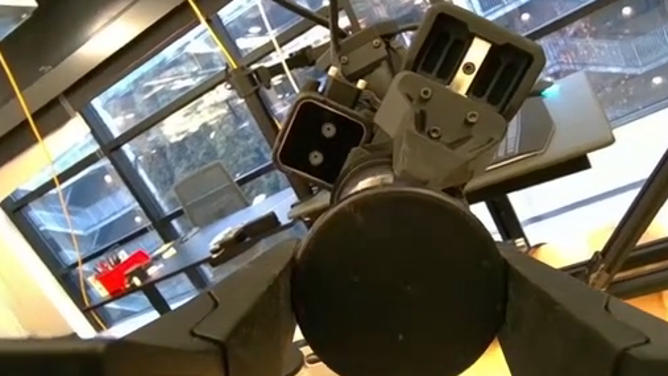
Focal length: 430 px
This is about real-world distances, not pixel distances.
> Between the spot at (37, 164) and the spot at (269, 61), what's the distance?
387 centimetres
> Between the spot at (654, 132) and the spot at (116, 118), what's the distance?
416 centimetres
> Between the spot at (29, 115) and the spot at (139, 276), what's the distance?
193 centimetres
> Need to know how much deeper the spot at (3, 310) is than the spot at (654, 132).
135 centimetres
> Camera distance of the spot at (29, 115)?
342 centimetres
